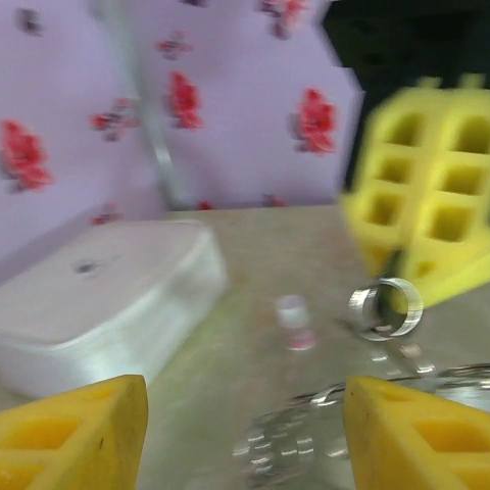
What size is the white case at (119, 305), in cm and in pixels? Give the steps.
True span ~ 29.0 cm
Endpoints: (2, 380), (217, 243)
Span in the image = sqrt((217 - 2)**2 + (380 - 243)**2) = 255 px
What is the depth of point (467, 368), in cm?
32.9
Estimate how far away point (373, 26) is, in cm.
12.6
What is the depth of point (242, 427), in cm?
33.8
